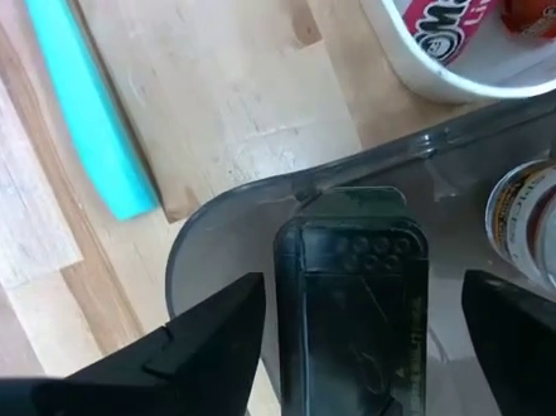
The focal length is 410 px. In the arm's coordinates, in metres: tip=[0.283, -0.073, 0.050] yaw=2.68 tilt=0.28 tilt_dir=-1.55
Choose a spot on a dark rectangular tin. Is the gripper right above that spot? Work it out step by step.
Dark rectangular tin: pixel (349, 330)
Where the gripper would land: (374, 294)
Gap right in the image ≈ -0.004 m
Gap up in the image ≈ -0.001 m
Image right, in the arm's axes = (cos(yaw), sin(yaw)) = (cos(2.68), sin(2.68)) = (-0.895, 0.445)
Image up, in the arm's axes = (-sin(yaw), cos(yaw)) = (-0.445, -0.895)
Move = gap right · image right + gap up · image up = -0.004 · (-0.895, 0.445) + (-0.001) · (-0.445, -0.895) = (0.004, -0.001) m
New position = tip + move = (0.283, -0.073) + (0.004, -0.001) = (0.287, -0.074) m
Length of the move = √(0.004² + (-0.001)²) = 0.004 m
Lined up (within 0.02 m)? 0.004 < 0.02, so yes
